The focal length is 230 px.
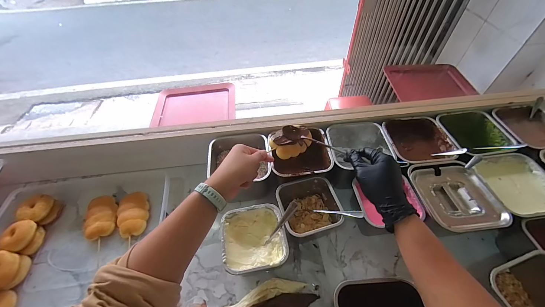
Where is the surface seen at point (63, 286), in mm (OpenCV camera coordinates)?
(-421, 267, 469)

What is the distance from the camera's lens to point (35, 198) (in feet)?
1.774

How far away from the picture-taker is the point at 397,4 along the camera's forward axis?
4.172ft

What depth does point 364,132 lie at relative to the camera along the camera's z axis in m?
0.595

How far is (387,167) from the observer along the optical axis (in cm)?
34.7

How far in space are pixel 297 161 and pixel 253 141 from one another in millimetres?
122

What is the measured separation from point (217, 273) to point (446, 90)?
1281 mm

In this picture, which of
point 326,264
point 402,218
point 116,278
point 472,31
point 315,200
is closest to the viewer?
point 116,278

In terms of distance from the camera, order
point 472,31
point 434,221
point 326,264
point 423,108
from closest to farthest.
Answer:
point 434,221 < point 326,264 < point 423,108 < point 472,31

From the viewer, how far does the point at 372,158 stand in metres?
0.369

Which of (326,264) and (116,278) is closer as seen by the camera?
(116,278)

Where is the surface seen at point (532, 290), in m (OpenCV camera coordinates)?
(0.469, 0.247, 0.421)

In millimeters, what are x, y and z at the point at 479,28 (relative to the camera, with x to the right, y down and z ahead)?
(1083, -654, 1219)

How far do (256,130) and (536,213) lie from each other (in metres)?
0.568

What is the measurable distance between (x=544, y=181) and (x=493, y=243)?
0.162 metres

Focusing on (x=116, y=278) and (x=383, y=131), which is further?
(x=383, y=131)

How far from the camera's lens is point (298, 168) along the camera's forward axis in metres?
0.579

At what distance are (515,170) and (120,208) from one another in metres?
0.895

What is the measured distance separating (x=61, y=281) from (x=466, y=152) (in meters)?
0.889

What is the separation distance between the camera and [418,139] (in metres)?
0.612

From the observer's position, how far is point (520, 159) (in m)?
0.506

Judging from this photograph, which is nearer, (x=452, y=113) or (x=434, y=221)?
(x=434, y=221)

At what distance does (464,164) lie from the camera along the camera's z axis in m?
0.490
